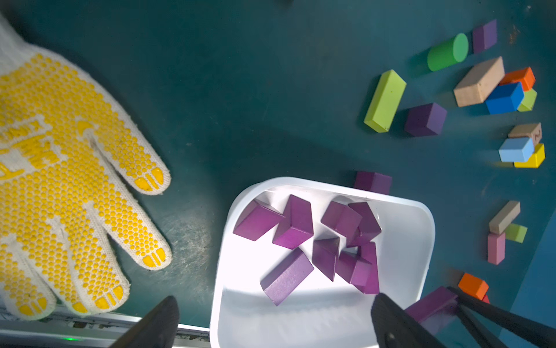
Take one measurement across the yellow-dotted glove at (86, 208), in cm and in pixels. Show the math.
Physical size: about 18.3 cm
Endpoints: (86, 73), (86, 315)
Size in the image = 315 - 73 = 242 px
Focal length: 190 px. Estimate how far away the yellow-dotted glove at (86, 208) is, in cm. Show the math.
Depth = focal length * physical size / size in the image = 190 * 18.3 / 242 = 14.4 cm
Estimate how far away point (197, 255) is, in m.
0.199
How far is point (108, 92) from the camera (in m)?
0.154
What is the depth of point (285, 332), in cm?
22.7
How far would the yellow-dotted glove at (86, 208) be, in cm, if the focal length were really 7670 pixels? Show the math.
Depth = focal length * physical size / size in the image = 7670 * 18.3 / 242 = 580.0 cm
